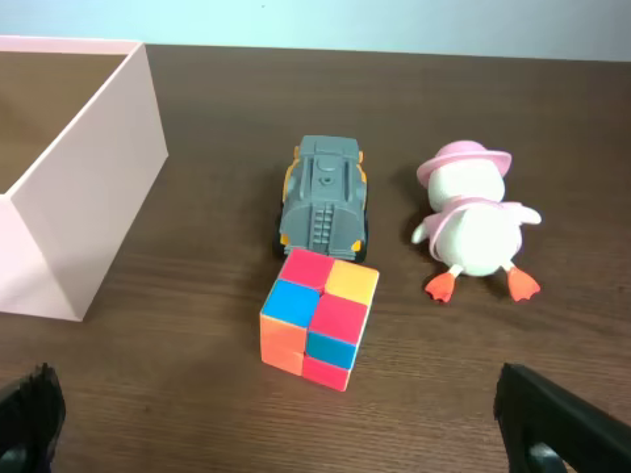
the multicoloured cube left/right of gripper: right
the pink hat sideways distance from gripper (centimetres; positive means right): 14.0
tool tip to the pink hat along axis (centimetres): 23.2
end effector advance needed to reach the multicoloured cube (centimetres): 10.1
